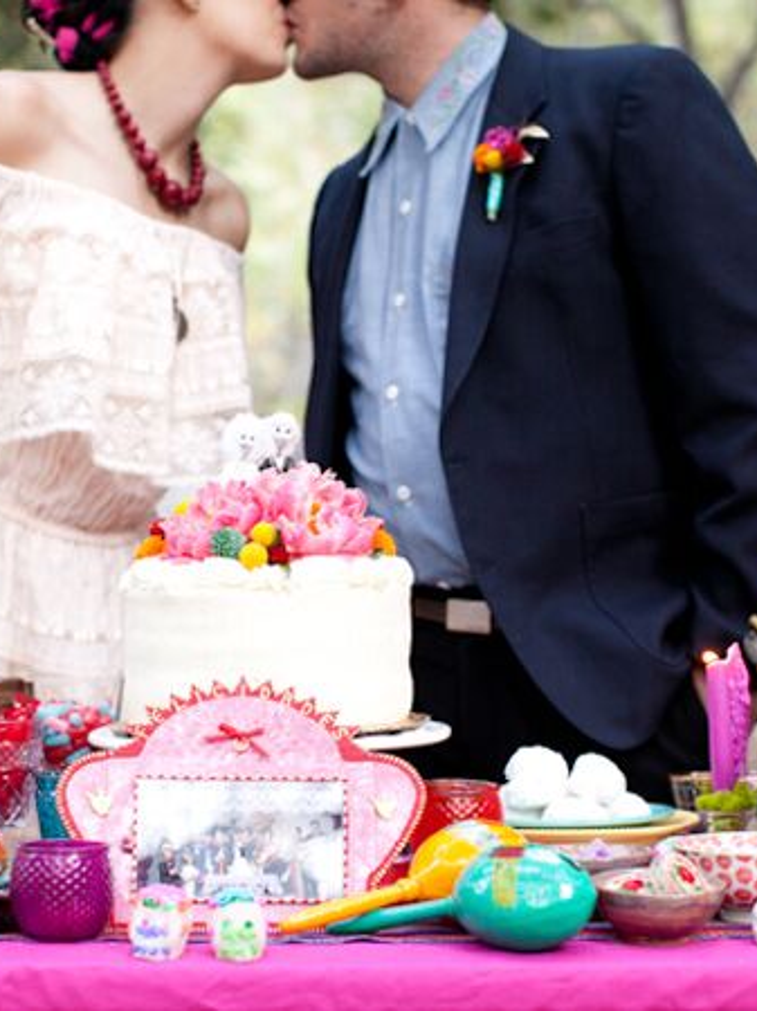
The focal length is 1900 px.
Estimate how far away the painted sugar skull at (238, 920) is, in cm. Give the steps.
Edges: (238, 886), (238, 962)
Physical size ~ 7.6 cm
Apparent size = 962 - 886 = 76 px
Depth = focal length * physical size / apparent size = 1900 * 7.6 / 76 = 190.0 cm
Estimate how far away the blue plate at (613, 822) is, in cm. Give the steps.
Edges: (509, 825), (678, 811)
Physical size ~ 20.4 cm
Apparent size = sqrt((678 - 509)**2 + (825 - 811)**2) = 170 px
Depth = focal length * physical size / apparent size = 1900 * 20.4 / 170 = 228.0 cm
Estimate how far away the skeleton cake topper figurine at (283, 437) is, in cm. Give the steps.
Edges: (277, 411), (286, 469)
Physical size ~ 7.8 cm
Apparent size = sqrt((286 - 277)**2 + (469 - 411)**2) = 59 px
Depth = focal length * physical size / apparent size = 1900 * 7.8 / 59 = 251.2 cm
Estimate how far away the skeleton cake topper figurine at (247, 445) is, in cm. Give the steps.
Edges: (246, 412), (246, 476)
Physical size ~ 8.5 cm
Apparent size = 476 - 412 = 64 px
Depth = focal length * physical size / apparent size = 1900 * 8.5 / 64 = 252.3 cm
